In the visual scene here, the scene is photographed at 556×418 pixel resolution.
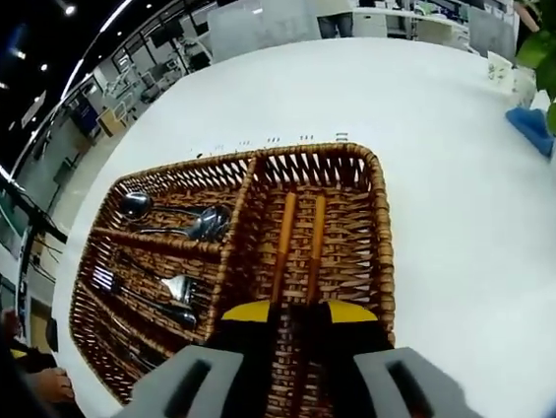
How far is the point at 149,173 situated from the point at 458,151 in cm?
37.8

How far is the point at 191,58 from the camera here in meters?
2.649

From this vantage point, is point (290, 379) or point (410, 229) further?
point (410, 229)

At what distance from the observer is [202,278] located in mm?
174

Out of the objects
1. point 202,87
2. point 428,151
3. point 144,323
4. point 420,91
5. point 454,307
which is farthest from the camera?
point 202,87

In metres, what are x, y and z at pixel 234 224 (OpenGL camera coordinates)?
(-0.029, -0.010, -0.139)

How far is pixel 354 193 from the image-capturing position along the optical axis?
0.173 metres

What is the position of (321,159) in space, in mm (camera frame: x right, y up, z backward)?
(35, 41, -163)

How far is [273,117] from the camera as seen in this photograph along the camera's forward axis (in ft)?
0.947

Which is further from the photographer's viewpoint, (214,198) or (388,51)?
(388,51)

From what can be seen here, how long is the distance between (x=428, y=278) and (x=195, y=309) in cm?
19.4

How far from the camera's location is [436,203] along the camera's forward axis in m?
0.149

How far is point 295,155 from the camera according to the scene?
0.547 ft

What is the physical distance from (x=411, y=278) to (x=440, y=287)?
0.027m

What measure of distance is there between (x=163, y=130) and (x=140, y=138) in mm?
120

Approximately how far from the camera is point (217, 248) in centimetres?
13.6

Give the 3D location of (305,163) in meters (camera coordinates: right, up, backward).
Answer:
(0.023, 0.039, -0.173)

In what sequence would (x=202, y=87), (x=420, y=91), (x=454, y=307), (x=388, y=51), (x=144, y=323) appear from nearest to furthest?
(x=454, y=307)
(x=144, y=323)
(x=420, y=91)
(x=388, y=51)
(x=202, y=87)

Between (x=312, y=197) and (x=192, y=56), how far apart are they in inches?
152.53

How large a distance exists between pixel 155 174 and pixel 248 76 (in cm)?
37.2

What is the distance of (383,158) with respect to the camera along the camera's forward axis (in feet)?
0.636

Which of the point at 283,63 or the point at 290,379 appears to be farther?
the point at 283,63

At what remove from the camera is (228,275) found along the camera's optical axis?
0.127m
